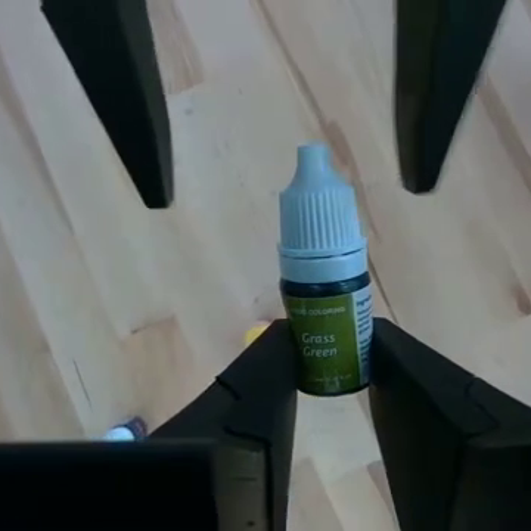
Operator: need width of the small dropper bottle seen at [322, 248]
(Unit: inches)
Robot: 0.6 inches.
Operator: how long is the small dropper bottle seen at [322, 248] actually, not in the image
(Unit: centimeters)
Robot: 4.8 centimeters.
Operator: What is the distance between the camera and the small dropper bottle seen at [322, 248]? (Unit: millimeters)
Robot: 89 millimeters.
